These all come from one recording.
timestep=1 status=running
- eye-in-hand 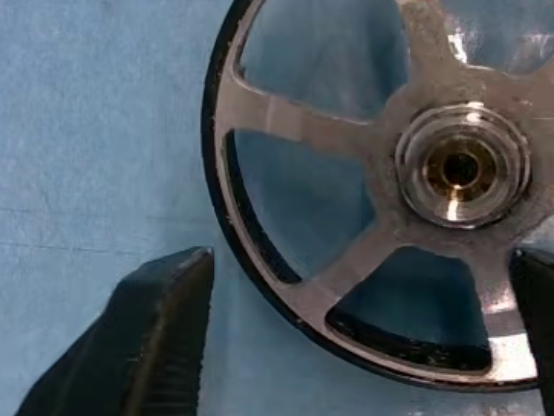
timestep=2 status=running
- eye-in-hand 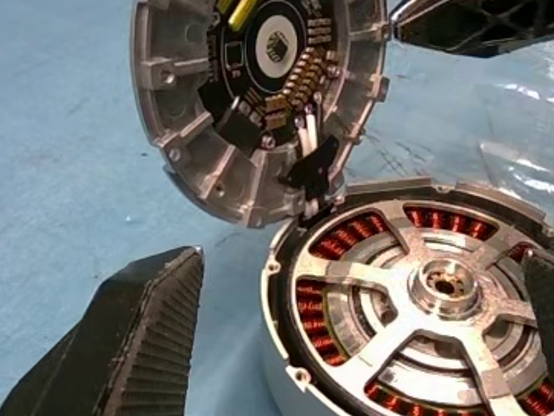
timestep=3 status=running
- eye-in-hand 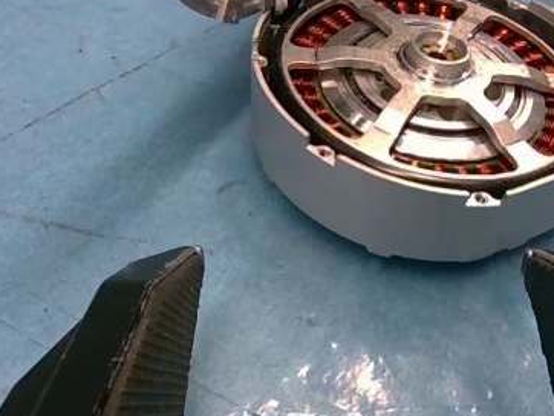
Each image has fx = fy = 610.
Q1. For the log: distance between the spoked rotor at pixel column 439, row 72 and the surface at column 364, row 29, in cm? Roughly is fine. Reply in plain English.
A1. Straight-line distance, the spoked rotor at pixel column 439, row 72 to the surface at column 364, row 29: 3 centimetres.

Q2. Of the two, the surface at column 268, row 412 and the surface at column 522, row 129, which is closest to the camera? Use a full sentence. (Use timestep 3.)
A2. Looking at the surface at column 268, row 412 and the surface at column 522, row 129, the camera sits closer to the surface at column 268, row 412.

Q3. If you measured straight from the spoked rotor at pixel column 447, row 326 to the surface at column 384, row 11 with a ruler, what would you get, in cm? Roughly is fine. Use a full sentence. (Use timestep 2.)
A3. The vector from the spoked rotor at pixel column 447, row 326 to the surface at column 384, row 11 has a length of 9 centimetres.

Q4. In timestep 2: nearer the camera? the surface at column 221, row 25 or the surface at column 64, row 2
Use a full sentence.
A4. Comparing how far the surface at column 221, row 25 and the surface at column 64, row 2 are from the camera, the nearer is the surface at column 221, row 25.

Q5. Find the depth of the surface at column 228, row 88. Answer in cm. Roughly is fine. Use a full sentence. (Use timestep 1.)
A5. Along the camera's viewing axis, the surface at column 228, row 88 is 11 centimetres out.

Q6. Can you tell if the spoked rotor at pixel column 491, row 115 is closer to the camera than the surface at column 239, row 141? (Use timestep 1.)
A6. yes

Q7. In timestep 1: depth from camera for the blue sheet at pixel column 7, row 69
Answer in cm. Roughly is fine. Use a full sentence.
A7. The camera is separated from the blue sheet at pixel column 7, row 69 by 14 centimetres.

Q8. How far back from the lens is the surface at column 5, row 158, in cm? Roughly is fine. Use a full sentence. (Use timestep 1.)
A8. Measured from the camera, the surface at column 5, row 158 is 14 centimetres away.

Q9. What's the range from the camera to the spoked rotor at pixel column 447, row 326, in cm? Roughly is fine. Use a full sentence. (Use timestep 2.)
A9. The range from the camera to the spoked rotor at pixel column 447, row 326 is 14 centimetres.

